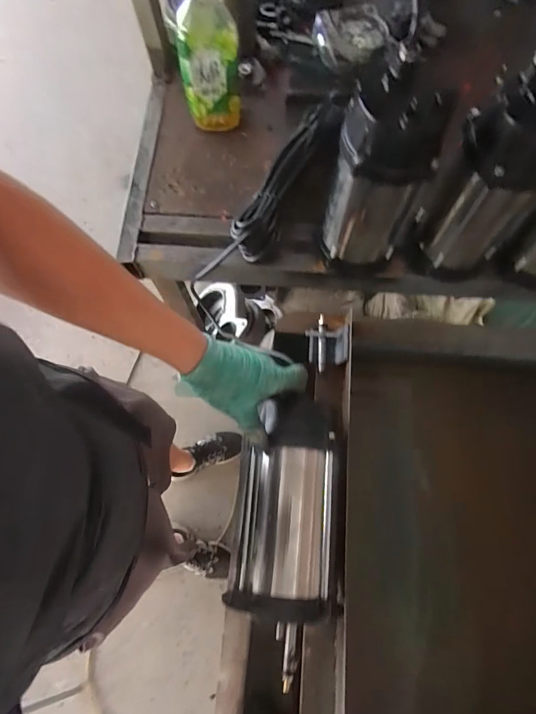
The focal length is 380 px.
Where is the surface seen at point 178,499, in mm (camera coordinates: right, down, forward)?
(-305, 511, 1265)

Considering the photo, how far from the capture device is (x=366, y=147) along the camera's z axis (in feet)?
1.610

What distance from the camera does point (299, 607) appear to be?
36.8 cm

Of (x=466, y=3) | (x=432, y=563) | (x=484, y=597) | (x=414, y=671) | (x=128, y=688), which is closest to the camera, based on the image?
(x=414, y=671)

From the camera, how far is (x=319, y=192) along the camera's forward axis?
730mm

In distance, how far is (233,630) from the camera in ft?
1.560

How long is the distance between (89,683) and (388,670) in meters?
1.057

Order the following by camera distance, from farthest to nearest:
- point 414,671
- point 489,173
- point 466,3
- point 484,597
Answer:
point 466,3 → point 484,597 → point 414,671 → point 489,173

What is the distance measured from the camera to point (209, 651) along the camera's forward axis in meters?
1.105

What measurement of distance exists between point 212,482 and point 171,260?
0.864 metres

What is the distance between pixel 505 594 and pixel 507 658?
105 millimetres

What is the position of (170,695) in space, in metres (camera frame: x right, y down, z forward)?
(-0.301, 1.070, 1.065)

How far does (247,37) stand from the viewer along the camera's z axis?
2.923 ft

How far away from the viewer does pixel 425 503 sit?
76.4 centimetres

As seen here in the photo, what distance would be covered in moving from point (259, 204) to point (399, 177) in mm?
258

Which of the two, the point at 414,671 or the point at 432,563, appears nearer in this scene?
the point at 414,671

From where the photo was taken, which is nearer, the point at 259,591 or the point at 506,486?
the point at 259,591

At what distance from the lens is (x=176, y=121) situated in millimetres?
837

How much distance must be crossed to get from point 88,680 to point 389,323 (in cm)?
140.9

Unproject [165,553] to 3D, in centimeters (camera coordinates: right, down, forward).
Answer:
(-16.1, 32.0, 57.0)

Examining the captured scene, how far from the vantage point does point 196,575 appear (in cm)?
117.7

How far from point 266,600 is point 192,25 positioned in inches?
33.78

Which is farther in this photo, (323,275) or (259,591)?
(323,275)
